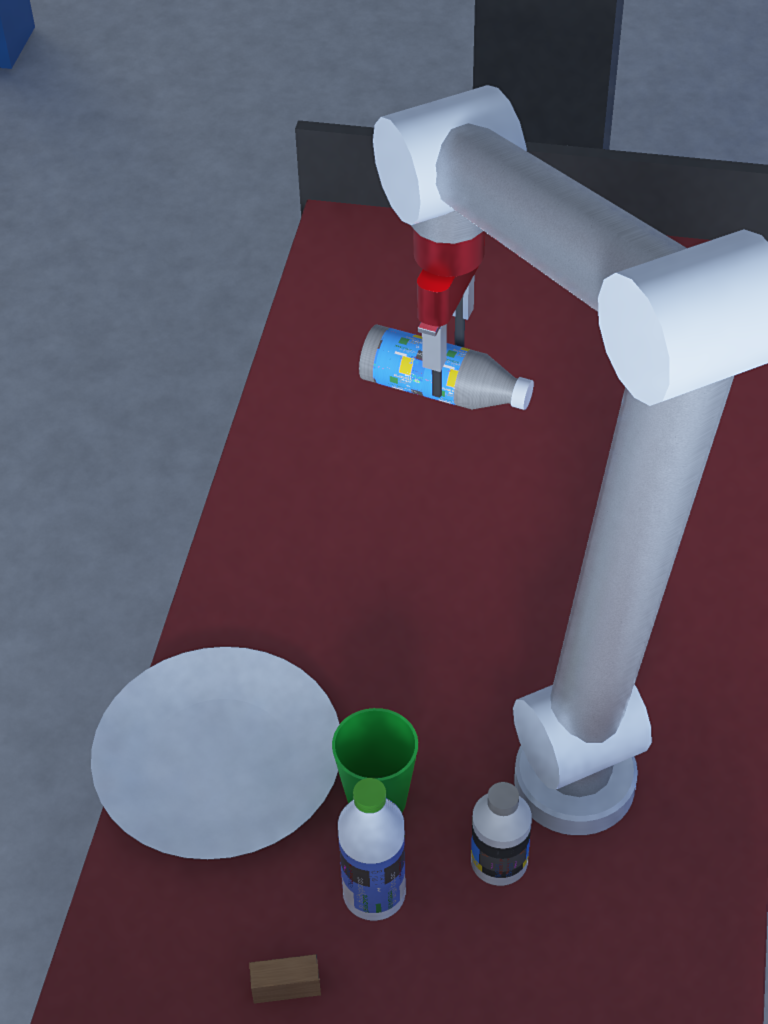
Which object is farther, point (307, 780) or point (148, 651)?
point (148, 651)

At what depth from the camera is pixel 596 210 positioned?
1259 millimetres

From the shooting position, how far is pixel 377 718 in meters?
1.711

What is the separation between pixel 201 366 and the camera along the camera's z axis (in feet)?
10.995

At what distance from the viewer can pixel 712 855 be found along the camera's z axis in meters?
1.706

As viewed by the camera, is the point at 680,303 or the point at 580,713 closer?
the point at 680,303

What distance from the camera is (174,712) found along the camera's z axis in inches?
71.96

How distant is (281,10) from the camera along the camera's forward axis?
4.186m

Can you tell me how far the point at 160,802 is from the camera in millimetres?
1753

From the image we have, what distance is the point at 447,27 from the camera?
13.526 feet

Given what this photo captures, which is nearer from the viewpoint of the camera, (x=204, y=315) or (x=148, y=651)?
(x=148, y=651)

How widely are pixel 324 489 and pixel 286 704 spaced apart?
1.060ft

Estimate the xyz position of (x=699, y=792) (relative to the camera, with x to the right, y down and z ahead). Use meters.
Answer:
(0.328, 0.292, 1.755)

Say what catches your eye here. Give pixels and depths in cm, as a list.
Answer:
- cup (376, 752): 174.6 cm
- block (284, 978): 159.0 cm

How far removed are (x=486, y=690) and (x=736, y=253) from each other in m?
0.798

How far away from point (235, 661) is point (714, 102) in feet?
8.220

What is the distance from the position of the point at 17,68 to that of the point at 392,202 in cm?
280.5

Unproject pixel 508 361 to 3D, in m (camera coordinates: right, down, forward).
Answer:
(0.161, -0.195, 2.185)
